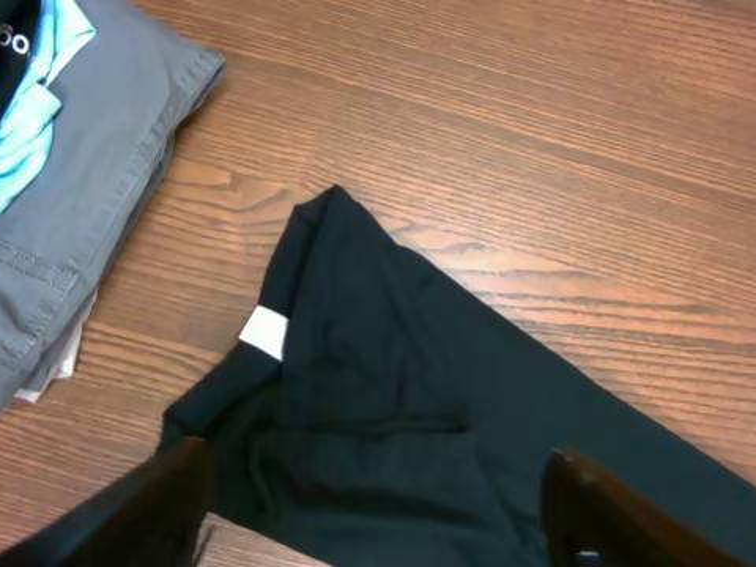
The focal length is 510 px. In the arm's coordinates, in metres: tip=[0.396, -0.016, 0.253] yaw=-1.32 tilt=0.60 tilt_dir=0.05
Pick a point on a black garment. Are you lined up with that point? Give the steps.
Black garment: pixel (383, 438)
Going straight down, the gripper lands at: (325, 382)
Gap right in the image ≈ 0.040 m
Gap up in the image ≈ -0.037 m
Image right, in the arm's axes = (cos(yaw), sin(yaw)) = (cos(-1.32), sin(-1.32)) = (0.248, -0.969)
Image up, in the arm's axes = (-sin(yaw), cos(yaw)) = (0.969, 0.248)
Move = gap right · image right + gap up · image up = 0.040 · (0.248, -0.969) + (-0.037) · (0.969, 0.248) = (-0.026, -0.048) m
Goal = tip + move = (0.396, -0.016) + (-0.026, -0.048) = (0.370, -0.064) m
Distance to move = √((-0.026)² + (-0.048)²) = 0.055 m
Lined up (within 0.02 m)? 0.055 ≥ 0.02, so no
